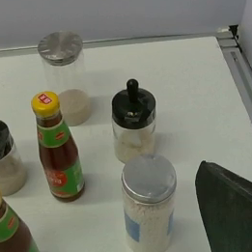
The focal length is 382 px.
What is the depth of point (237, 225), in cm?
10.7
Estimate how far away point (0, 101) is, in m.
0.722
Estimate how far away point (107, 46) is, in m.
0.802
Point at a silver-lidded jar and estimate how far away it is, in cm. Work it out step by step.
Pixel: (148, 203)
Endpoints: (123, 206), (174, 206)
Apparent size = 174 - 123 = 51 px
Real size: about 5.5 cm
Depth = focal length * real size / apparent size = 382 * 5.5 / 51 = 41.2 cm
